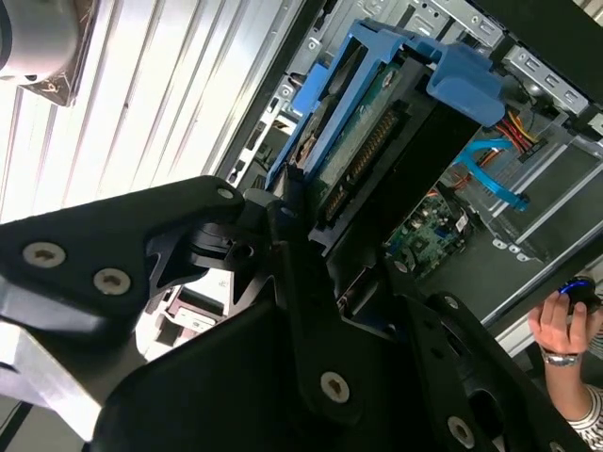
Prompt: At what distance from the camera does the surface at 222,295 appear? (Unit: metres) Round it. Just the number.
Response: 0.41

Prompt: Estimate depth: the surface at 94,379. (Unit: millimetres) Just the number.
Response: 60

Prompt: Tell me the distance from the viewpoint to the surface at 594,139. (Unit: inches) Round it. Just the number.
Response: 12

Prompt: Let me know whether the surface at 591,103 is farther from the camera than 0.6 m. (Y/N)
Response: N

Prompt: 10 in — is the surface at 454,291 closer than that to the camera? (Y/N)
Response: N

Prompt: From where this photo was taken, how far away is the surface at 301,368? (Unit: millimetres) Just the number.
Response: 64

